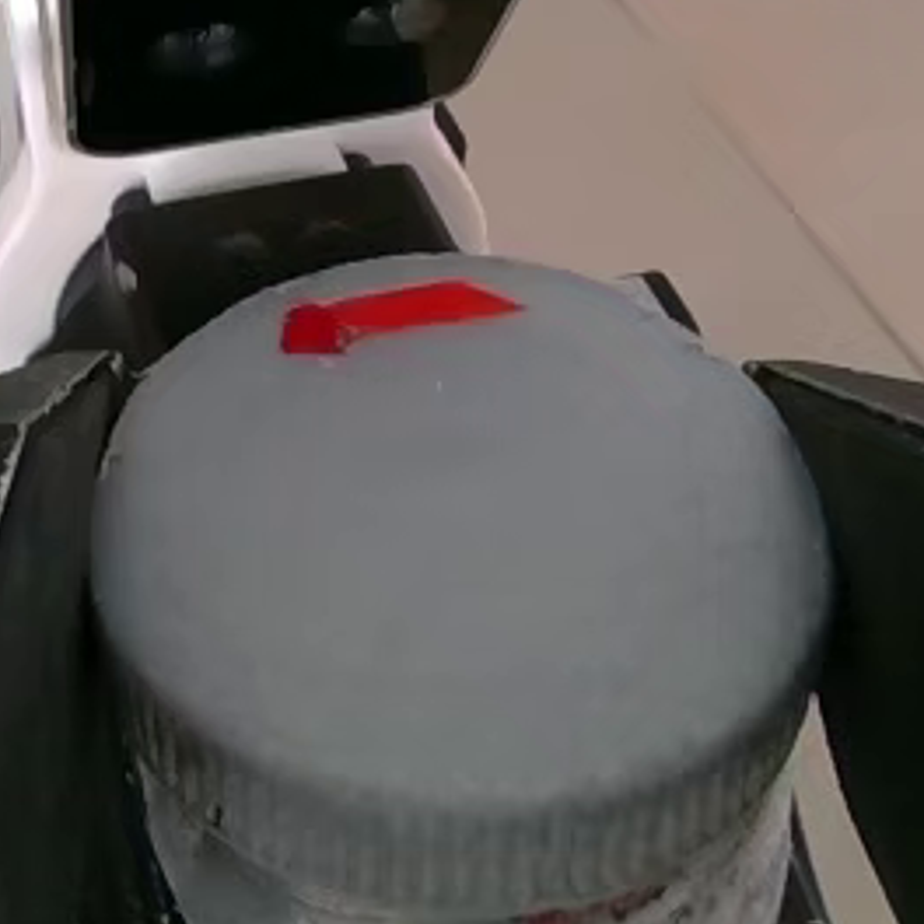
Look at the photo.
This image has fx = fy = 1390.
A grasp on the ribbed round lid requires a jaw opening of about 44 millimeters.
